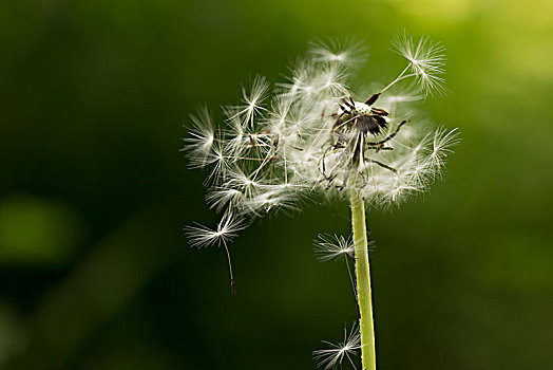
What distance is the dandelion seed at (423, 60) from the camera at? approx. 13.0 centimetres
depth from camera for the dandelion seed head approx. 11.6 centimetres
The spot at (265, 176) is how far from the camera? approx. 12.7 centimetres
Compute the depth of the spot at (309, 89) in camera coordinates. approx. 13.4 centimetres
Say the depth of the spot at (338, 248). approx. 12.0 centimetres
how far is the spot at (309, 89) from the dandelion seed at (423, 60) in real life approx. 1.9 centimetres
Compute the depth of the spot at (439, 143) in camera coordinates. approx. 12.6 centimetres
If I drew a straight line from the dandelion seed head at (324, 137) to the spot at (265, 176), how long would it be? approx. 1.5 centimetres
